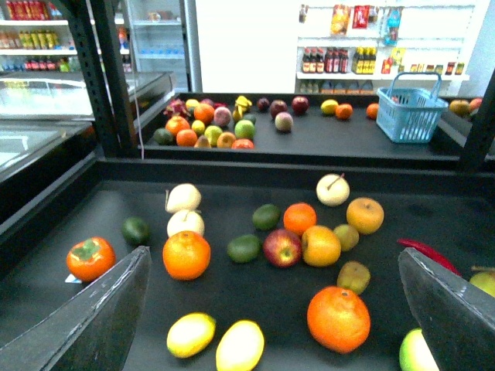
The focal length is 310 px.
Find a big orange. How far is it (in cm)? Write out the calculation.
Pixel: (338, 318)
Opposite edges: (319, 342), (358, 296)
Apparent span = √((358 − 319)² + (342 − 296)²) = 60 px
Real span ≈ 9.7 cm
Distance = focal length × real span ÷ apparent span = 310 × 9.7 ÷ 60 = 50.1 cm
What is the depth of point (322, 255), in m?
0.634
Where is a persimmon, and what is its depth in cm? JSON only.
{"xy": [90, 258], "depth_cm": 59.5}
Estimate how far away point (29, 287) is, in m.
0.628
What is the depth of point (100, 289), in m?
0.076
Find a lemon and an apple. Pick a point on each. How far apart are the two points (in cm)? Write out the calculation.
Lemon: pixel (240, 345), depth ≈ 46.0 cm
Apple: pixel (282, 247), depth ≈ 63.7 cm
Offset across the image ≈ 14.2 cm
Depth offset = 63.7 − 46.0 = 17.7 cm
Distance = √(offset across the image² + depth offset²) = √(14.2² + 17.7²) = 22.7 cm
